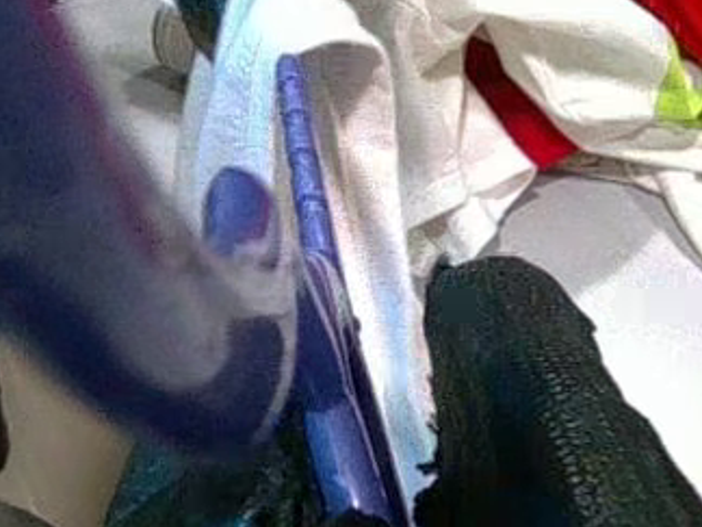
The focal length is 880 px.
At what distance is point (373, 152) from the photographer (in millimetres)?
144

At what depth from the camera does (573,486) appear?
2.49 inches

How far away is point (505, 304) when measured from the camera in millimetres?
80

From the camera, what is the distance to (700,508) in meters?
0.065

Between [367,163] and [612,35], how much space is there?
256 mm

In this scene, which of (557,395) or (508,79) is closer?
(557,395)

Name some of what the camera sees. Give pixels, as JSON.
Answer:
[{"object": "hanger", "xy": [326, 328]}]

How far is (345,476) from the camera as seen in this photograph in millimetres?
77

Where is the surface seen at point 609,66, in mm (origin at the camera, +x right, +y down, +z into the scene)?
(110, -85, 373)

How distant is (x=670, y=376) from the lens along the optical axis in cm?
35.7

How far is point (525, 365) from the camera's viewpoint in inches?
2.88

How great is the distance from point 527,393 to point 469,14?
31.1 cm

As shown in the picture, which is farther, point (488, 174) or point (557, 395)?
point (488, 174)

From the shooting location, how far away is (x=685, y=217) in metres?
0.407

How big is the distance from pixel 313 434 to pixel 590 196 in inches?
14.61

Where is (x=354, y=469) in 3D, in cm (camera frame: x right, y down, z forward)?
(0.0, 1.8, 7.8)

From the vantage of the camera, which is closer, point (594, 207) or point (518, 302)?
point (518, 302)

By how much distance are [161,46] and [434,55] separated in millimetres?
167
